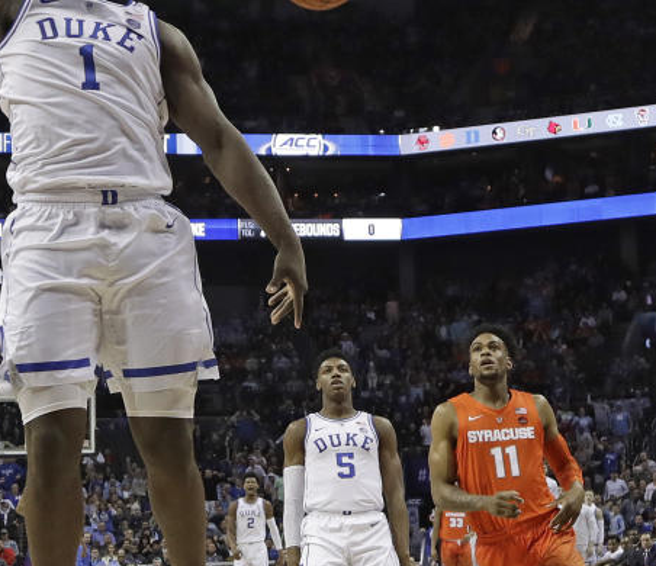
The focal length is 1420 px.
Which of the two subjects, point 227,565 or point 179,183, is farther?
point 179,183

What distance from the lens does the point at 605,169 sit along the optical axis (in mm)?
34956

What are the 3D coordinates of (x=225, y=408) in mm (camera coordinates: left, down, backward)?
(2210, 2706, -30509)

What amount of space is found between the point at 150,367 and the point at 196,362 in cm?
13

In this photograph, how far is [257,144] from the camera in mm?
33260

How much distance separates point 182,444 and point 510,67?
32.9 m

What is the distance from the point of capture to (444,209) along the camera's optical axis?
3506 centimetres

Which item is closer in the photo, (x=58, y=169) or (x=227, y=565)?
(x=58, y=169)

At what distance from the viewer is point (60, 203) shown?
3662mm

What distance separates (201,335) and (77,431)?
404 mm

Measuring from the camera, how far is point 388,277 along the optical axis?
36.5m

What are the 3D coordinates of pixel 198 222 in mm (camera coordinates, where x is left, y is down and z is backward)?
(3038, -1409, -32981)

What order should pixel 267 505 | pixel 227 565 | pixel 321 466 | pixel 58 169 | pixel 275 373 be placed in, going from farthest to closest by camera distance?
pixel 275 373 → pixel 227 565 → pixel 267 505 → pixel 321 466 → pixel 58 169

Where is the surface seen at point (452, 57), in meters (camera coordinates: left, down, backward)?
(-3.18, -5.80, -36.45)

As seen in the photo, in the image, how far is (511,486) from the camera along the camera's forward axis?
6920mm

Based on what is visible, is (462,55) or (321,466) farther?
(462,55)

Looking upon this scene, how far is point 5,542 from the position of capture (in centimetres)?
2186

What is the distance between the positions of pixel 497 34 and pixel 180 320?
3385 centimetres

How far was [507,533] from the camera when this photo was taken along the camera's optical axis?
22.3 feet

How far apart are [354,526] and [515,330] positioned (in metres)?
26.0

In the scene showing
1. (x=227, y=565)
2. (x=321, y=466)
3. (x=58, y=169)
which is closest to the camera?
(x=58, y=169)

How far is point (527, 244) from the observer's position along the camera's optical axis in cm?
3651

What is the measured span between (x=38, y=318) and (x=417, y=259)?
33387 millimetres
